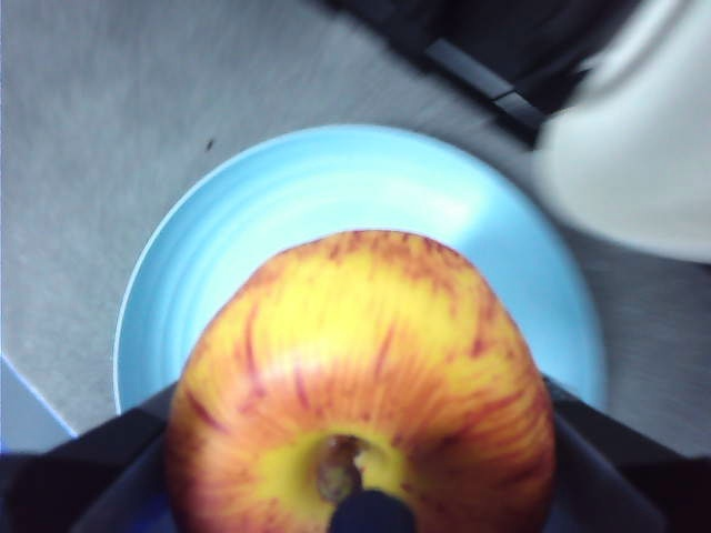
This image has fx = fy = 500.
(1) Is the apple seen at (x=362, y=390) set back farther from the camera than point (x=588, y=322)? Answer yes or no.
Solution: no
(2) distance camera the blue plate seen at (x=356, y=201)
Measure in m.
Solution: 0.234m, roughly.
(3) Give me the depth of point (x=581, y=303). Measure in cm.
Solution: 20.1cm from the camera.
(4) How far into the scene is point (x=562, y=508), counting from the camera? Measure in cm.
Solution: It's 10.0cm away.
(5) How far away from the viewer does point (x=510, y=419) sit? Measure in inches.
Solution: 3.1in from the camera.
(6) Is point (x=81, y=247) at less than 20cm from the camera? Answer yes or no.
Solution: no
